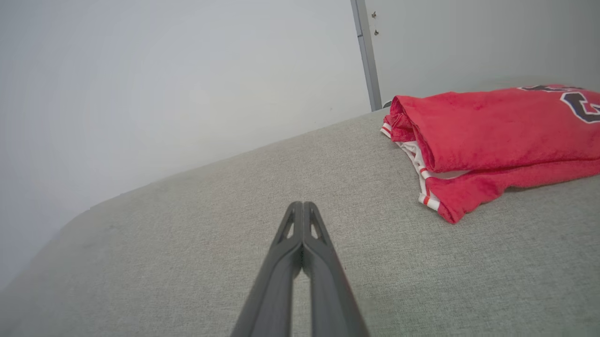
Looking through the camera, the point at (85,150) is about 24.5 inches away.
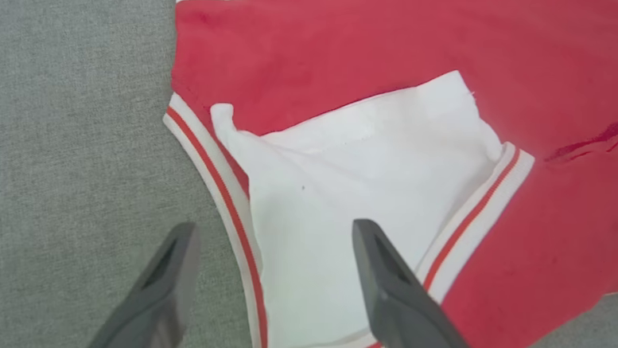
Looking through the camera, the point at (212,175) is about 8.3 inches away.
